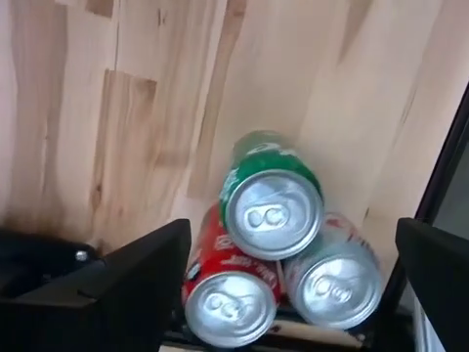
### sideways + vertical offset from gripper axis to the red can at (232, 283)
left 0.032 metres; down 0.071 metres

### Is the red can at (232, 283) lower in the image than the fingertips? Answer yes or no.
yes

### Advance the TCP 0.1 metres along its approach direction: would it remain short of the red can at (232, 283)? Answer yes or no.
no

